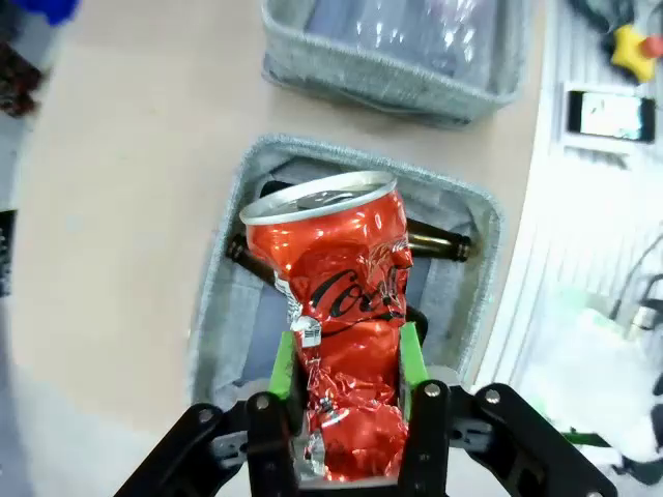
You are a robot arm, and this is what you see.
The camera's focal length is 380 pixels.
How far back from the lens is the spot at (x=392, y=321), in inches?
5.1
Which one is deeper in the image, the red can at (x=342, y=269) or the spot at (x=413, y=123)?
spot at (x=413, y=123)
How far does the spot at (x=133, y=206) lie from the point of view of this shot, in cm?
36.5
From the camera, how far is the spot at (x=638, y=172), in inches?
19.0
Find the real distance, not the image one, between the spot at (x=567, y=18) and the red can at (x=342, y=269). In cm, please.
66.8
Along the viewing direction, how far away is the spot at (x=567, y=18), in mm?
463
